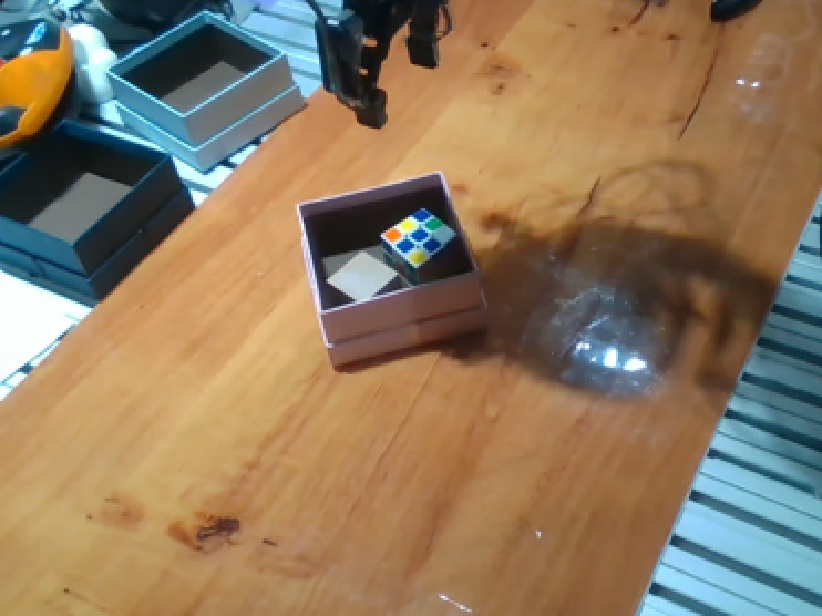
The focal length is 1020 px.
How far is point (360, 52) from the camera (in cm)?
75.9
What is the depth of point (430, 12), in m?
0.802
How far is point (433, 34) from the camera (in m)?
0.827
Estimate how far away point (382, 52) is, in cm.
75.6
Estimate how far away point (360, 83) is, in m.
0.761
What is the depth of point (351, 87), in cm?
74.3
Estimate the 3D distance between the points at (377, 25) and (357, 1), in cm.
2.8
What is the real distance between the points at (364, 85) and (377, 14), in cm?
5.2
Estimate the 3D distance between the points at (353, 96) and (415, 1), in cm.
9.0
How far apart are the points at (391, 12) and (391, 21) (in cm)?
0.7
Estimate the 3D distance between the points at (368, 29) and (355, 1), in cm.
2.5
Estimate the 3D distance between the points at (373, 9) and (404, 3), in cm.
4.1
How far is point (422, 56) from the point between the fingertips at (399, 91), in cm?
4.3
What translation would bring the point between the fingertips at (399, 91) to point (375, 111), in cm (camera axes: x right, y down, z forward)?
-1.3, 2.5, -4.4
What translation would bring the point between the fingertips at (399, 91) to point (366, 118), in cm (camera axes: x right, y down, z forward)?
-2.0, 3.0, -4.5
